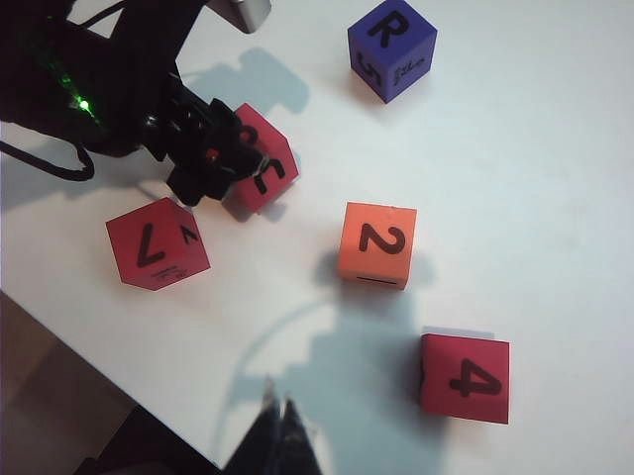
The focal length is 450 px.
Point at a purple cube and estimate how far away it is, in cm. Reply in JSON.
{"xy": [392, 40], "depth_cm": 35.3}
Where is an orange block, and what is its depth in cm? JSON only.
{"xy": [377, 237], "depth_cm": 31.5}
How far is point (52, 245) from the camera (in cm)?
39.8
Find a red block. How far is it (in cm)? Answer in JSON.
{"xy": [155, 239], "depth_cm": 33.4}
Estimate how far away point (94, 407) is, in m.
1.11
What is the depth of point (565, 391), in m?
0.32
